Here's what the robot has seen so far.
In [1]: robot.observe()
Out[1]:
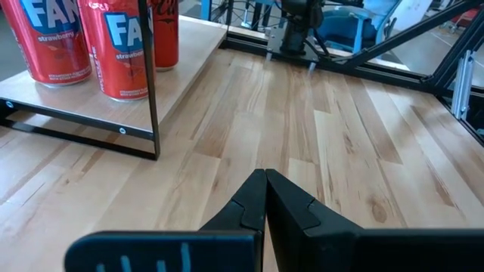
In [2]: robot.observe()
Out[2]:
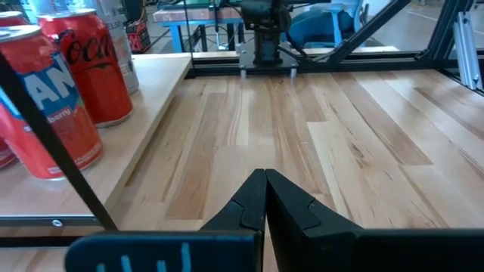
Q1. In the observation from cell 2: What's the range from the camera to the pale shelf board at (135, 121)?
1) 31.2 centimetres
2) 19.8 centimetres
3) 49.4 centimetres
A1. 1

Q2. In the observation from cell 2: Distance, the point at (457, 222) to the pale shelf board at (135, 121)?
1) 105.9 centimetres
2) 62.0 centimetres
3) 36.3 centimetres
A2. 3

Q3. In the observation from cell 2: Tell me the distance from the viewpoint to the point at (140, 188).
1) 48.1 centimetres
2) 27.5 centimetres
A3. 2

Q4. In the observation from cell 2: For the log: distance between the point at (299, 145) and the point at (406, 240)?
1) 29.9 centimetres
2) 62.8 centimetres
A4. 1

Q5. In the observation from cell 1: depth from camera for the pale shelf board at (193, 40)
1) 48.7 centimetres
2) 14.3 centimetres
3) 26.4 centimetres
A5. 1

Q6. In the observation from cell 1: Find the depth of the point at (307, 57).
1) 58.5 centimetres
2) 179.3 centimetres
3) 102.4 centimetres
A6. 1

